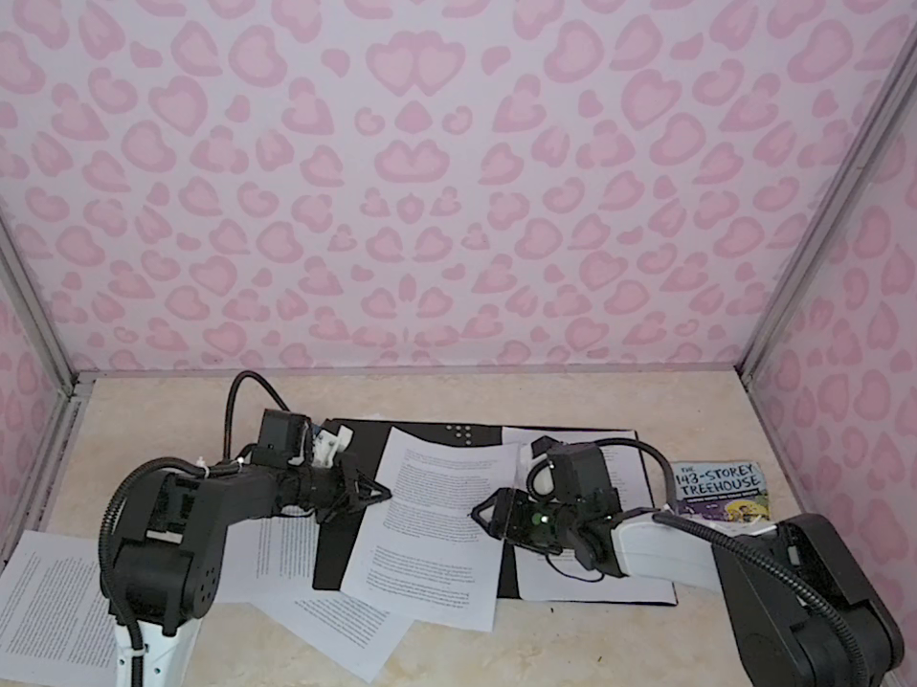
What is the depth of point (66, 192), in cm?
100.6
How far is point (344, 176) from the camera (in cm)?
100.5
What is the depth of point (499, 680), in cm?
89.4
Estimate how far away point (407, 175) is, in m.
1.001
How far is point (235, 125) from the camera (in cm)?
94.7
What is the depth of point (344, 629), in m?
0.940
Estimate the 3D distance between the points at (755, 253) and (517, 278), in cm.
35.9
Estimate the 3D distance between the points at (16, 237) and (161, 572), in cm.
68.4
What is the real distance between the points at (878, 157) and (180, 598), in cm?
102.3
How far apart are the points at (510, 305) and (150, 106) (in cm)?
60.9
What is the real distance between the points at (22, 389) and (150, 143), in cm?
45.5
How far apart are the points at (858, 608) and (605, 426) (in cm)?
64.6
